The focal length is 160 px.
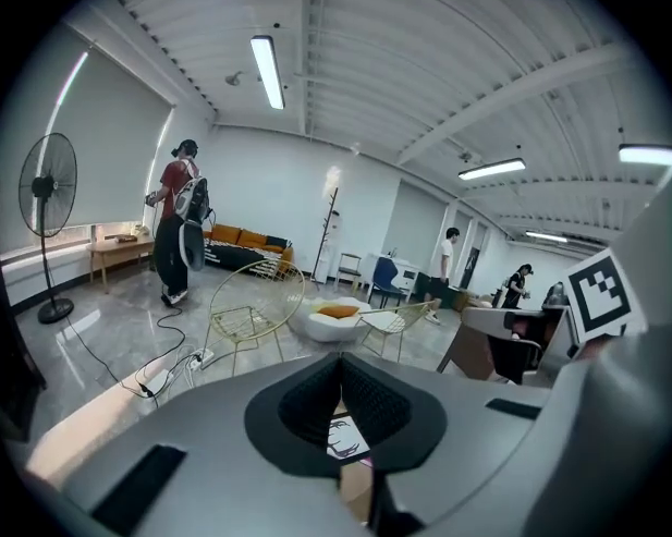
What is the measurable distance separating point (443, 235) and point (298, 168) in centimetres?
357.0

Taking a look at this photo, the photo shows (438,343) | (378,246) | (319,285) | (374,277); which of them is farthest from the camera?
(378,246)

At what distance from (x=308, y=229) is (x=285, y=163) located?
138.1cm

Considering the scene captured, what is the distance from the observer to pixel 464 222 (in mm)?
3628

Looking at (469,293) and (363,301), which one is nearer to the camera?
(363,301)

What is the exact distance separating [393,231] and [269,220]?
8.447 ft

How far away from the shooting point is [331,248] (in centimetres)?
308.3

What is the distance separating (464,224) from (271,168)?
15.662ft

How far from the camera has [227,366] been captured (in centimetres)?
88.9

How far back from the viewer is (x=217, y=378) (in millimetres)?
771

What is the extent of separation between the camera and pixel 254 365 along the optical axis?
38.48 inches

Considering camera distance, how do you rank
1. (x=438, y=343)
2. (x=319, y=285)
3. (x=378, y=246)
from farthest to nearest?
1. (x=378, y=246)
2. (x=319, y=285)
3. (x=438, y=343)

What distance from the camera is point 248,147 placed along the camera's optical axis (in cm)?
266.8

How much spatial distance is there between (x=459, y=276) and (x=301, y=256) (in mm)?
4120

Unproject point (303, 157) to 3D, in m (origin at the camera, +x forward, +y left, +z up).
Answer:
(2.858, 0.641, 2.173)

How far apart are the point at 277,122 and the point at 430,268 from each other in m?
4.571

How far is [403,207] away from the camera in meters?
3.353

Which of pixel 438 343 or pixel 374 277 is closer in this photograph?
pixel 438 343

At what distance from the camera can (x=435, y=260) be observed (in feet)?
11.897

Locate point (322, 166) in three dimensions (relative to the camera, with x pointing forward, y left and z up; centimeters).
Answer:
(293.7, 25.9, 200.6)

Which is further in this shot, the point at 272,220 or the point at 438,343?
the point at 272,220

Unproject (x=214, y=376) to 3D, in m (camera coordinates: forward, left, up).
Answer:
(0.778, 0.760, -0.665)

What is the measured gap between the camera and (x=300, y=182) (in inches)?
116.57
